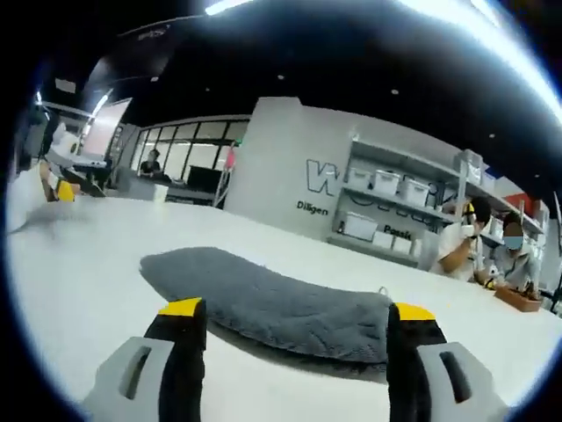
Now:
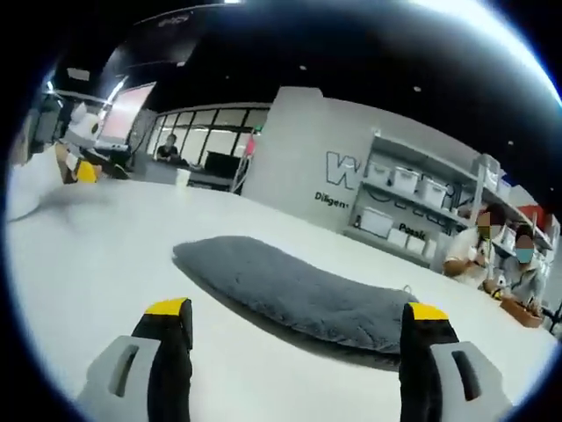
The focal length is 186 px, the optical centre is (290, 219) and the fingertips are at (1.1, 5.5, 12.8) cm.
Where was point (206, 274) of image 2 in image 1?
[170, 285]
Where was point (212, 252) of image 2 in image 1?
[176, 263]
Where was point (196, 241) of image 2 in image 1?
[162, 253]
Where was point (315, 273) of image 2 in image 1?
[277, 280]
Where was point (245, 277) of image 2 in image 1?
[204, 286]
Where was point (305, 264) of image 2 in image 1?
[267, 271]
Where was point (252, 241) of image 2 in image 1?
[216, 251]
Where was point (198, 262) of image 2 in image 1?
[163, 273]
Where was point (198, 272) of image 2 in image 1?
[163, 283]
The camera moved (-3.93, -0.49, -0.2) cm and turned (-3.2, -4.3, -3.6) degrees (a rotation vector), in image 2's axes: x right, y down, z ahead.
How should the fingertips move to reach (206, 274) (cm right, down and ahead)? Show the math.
Same point in image 1: (170, 285)
Lens distortion: too large to triangulate
Depth ≈ 19.9 cm
Right of the camera ≈ -10.0 cm
Down from the camera ≈ 6.6 cm
Offset = (right, down, depth) − fingertips = (-10.0, 6.6, 19.9) − (1.1, 5.5, 12.8) = (-11.1, 1.1, 7.1) cm
Between the fingers? no
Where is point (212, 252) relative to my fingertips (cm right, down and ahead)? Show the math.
Same point in image 1: (176, 263)
Lens distortion: too large to triangulate
Depth ≈ 23.6 cm
Right of the camera ≈ -10.7 cm
Down from the camera ≈ 4.6 cm
Offset = (right, down, depth) − fingertips = (-10.7, 4.6, 23.6) − (1.1, 5.5, 12.8) = (-11.8, -0.9, 10.8) cm
Between the fingers? no
